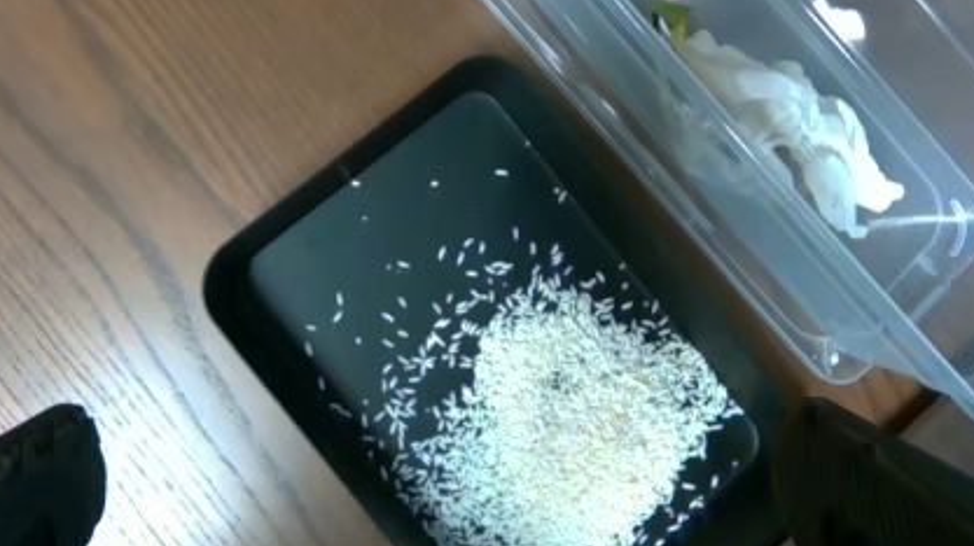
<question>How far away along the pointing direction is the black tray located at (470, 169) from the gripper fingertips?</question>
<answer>11.4 inches.</answer>
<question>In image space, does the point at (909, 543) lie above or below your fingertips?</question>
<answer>Below.</answer>
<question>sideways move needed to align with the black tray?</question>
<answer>0.8 inches right.</answer>
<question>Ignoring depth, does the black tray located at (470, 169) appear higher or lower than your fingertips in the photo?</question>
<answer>Higher.</answer>
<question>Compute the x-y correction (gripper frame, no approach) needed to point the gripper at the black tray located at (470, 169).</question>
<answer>0.8 inches right, 4.0 inches down.</answer>
